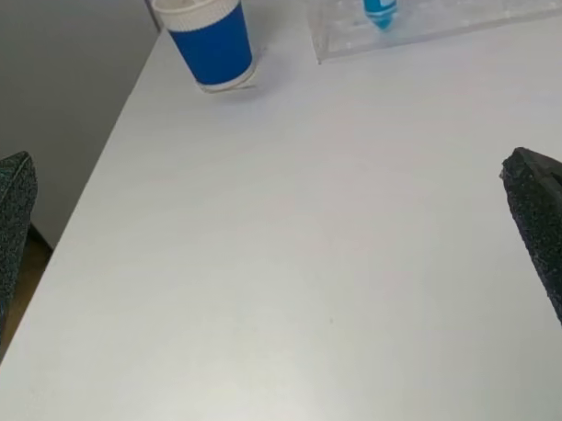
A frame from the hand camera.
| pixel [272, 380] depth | 331 mm |
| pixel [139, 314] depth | 388 mm |
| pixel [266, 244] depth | 403 mm |
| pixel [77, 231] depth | 468 mm |
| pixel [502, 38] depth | 495 mm |
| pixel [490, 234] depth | 360 mm |
